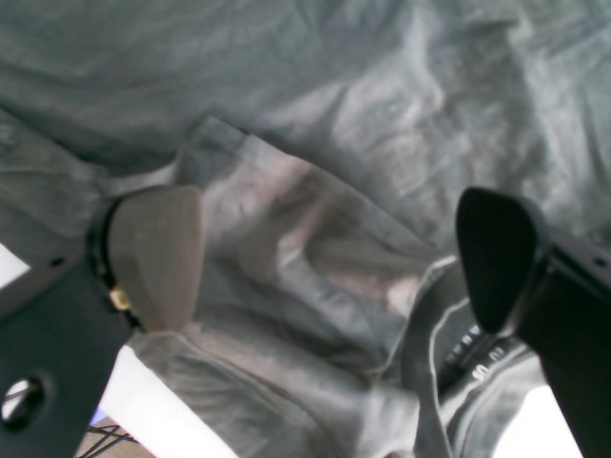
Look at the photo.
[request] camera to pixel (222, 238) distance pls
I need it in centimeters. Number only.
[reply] 19.3
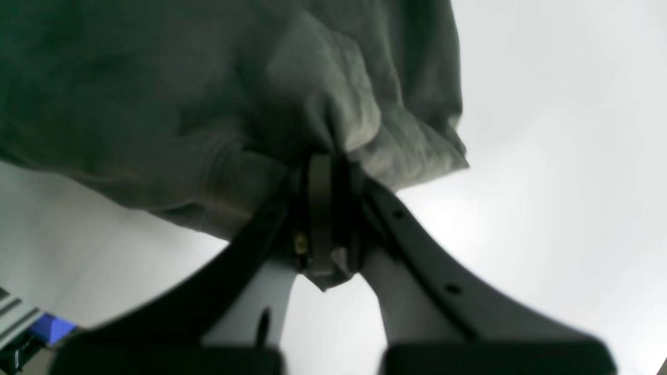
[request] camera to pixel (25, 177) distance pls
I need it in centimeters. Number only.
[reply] 18.3
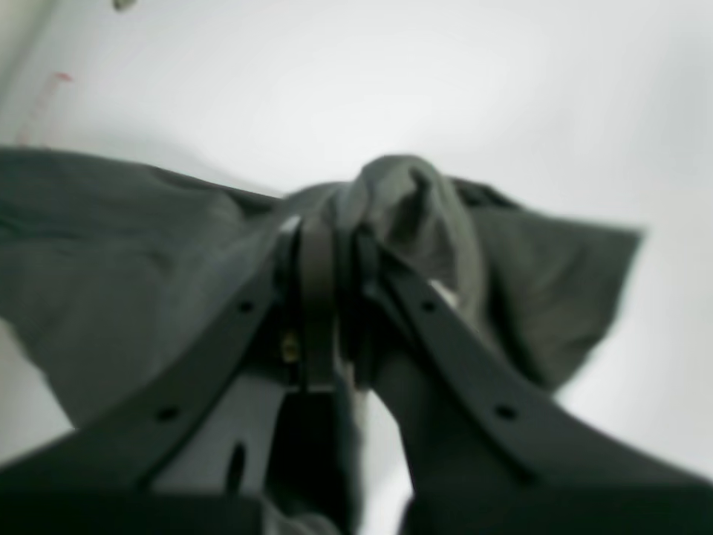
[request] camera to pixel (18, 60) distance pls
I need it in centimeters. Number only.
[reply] 64.6
